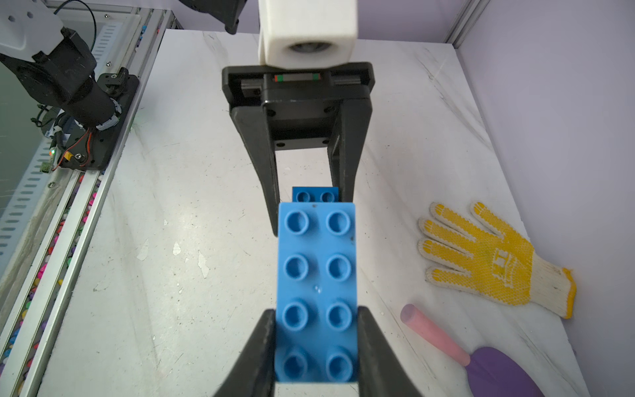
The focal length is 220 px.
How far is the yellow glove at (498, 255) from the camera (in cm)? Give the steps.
True size ≈ 12.8 cm
Edges: (486, 299), (507, 223)
Apparent size = √((507 - 486)² + (299 - 223)²) = 79 px
Depth = focal length × true size / apparent size = 220 × 12.8 / 79 = 35.6 cm
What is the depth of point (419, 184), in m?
0.41
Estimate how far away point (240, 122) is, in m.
0.14
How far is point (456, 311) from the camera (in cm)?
33.1
